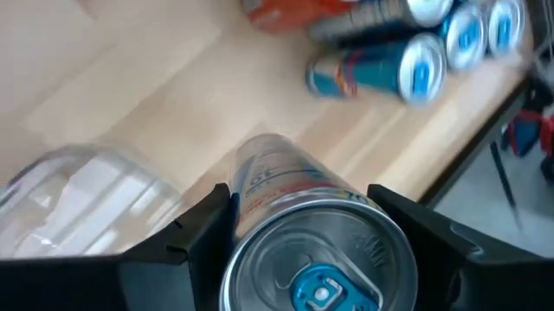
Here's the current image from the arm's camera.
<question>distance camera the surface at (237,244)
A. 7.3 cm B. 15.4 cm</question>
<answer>A</answer>
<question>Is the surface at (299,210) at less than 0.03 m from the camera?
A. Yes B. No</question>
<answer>B</answer>
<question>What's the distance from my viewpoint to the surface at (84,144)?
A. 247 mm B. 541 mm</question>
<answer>A</answer>
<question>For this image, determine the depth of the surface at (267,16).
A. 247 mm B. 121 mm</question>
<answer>A</answer>
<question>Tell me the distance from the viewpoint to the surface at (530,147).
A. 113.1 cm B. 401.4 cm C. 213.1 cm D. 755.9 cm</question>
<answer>C</answer>
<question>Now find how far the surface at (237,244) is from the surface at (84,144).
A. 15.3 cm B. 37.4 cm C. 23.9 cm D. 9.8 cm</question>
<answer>C</answer>
